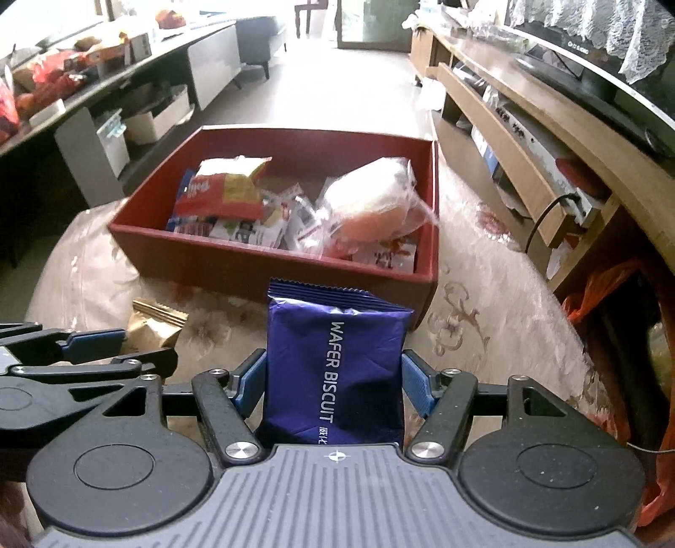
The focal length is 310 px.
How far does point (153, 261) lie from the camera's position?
24.4 cm

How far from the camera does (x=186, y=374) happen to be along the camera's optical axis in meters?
0.22

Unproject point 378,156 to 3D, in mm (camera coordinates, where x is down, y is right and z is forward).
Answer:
(-133, 43, 301)

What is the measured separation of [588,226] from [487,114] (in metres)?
0.28

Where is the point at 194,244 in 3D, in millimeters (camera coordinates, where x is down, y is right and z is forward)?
(-30, -100, 206)

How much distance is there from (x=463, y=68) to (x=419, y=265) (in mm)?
694

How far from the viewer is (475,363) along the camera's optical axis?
21.9 centimetres

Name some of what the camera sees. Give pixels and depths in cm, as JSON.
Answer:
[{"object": "long wooden TV cabinet", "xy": [527, 138], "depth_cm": 37.8}, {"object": "red box", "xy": [271, 262], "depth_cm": 20.1}, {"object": "purple wafer biscuit packet", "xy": [338, 363], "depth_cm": 12.3}, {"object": "gold packet", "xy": [152, 323], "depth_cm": 17.0}]

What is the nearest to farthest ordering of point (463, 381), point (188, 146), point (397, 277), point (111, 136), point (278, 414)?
1. point (463, 381)
2. point (278, 414)
3. point (397, 277)
4. point (188, 146)
5. point (111, 136)

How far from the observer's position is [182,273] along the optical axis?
24.8 centimetres

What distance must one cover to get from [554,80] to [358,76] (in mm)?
1283

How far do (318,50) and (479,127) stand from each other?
6.819 feet

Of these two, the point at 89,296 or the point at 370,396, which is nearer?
the point at 370,396

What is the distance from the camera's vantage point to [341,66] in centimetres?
154.5

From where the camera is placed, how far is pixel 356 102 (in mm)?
1156

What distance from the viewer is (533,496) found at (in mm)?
37

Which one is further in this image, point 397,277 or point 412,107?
point 412,107

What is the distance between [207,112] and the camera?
1.14m
